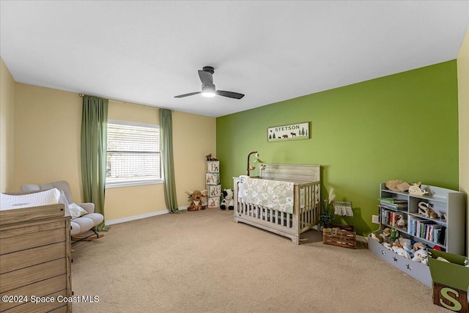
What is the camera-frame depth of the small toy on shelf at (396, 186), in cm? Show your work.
Edges: (385, 183), (410, 186)
Actual size parallel to the image plane ≈ 32.9 cm
Size in pixels = sqrt((410 - 385)^2 + (186 - 183)^2) = 25 px
Focal length ≈ 200 px
Depth = focal length * actual size / size in pixels = 200 * 32.9 / 25 = 263.2 cm
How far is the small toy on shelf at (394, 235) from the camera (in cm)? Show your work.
Edges: (393, 228), (393, 243)
Actual size parallel to the image plane ≈ 19.9 cm
Size in pixels = 243 - 228 = 15 px
Depth = focal length * actual size / size in pixels = 200 * 19.9 / 15 = 265.3 cm
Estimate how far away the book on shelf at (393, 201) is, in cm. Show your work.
Edges: (379, 201), (407, 201)
Actual size parallel to the image plane ≈ 36.0 cm
Size in pixels = 407 - 379 = 28 px
Depth = focal length * actual size / size in pixels = 200 * 36.0 / 28 = 257.1 cm
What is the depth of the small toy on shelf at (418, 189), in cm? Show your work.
Edges: (408, 190), (428, 192)
Actual size parallel to the image plane ≈ 24.7 cm
Size in pixels = sqrt((428 - 408)^2 + (192 - 190)^2) = 20 px
Depth = focal length * actual size / size in pixels = 200 * 24.7 / 20 = 247.0 cm
